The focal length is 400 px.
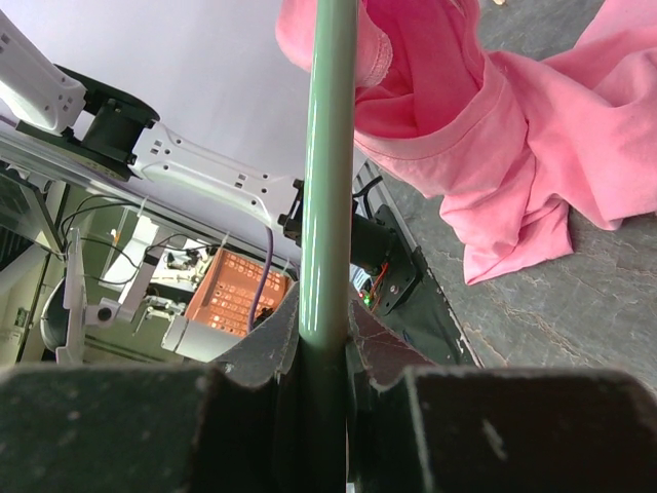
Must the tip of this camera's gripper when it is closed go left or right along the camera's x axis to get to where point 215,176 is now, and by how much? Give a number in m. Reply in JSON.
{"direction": "left", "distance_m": 0.129}

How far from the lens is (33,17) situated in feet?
2.057

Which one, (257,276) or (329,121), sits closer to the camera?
(329,121)

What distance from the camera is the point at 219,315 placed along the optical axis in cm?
87.6

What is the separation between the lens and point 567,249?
0.283 meters

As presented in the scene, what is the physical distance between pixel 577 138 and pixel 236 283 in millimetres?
733

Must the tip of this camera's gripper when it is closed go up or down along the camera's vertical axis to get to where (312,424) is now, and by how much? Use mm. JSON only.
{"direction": "down", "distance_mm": 22}

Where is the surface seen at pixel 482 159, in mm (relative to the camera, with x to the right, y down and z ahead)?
(106, -60, 274)

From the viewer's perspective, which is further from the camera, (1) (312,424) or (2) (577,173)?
(2) (577,173)

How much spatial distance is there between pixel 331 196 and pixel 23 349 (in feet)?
20.890

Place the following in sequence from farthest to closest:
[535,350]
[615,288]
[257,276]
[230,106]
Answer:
[257,276] > [230,106] > [535,350] > [615,288]

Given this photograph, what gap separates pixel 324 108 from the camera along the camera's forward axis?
0.314 ft

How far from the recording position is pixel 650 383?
8.25 inches

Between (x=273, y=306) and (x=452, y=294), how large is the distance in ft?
1.901

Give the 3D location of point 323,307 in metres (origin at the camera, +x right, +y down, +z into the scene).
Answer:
(-0.001, 0.013, 0.090)

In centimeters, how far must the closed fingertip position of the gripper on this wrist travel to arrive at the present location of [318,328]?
6.0

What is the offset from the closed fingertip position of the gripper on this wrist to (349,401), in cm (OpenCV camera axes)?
(0.6, 1.6, -6.4)

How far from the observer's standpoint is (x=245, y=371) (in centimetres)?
7.2

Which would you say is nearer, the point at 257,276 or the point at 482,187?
the point at 482,187

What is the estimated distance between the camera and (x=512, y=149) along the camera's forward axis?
11.02 inches

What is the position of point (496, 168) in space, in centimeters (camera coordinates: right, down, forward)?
(11.8, -5.5, 28.1)

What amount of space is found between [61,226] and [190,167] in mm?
463

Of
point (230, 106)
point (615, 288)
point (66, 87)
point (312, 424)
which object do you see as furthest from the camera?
point (230, 106)

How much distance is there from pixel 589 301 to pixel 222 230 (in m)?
0.705

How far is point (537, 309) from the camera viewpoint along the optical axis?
292 millimetres

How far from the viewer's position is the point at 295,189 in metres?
0.473

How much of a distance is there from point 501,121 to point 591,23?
199 mm
